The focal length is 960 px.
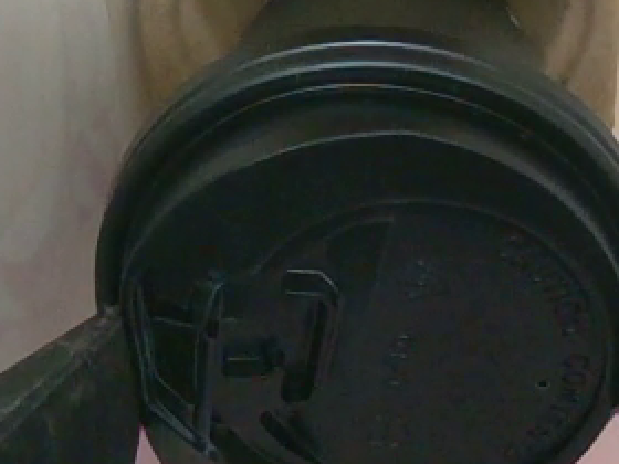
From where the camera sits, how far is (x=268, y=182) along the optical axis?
12.6 centimetres

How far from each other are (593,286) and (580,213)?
10mm

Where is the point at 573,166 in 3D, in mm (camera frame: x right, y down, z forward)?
(36, -9, 128)

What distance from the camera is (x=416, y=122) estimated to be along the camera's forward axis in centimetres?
12.3

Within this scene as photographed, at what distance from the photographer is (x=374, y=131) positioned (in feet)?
0.400

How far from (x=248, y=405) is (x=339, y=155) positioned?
0.041 meters

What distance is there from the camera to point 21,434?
0.336 ft

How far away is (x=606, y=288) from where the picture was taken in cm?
12.7

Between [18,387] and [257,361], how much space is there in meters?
0.035

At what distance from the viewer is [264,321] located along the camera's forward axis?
135mm

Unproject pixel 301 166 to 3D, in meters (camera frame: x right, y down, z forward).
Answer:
(-0.001, -0.008, 0.124)

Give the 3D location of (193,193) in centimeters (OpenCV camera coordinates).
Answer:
(-1.5, -0.5, 12.7)

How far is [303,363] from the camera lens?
0.137 metres

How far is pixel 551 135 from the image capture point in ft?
0.416

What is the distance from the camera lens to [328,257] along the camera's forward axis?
5.09 inches
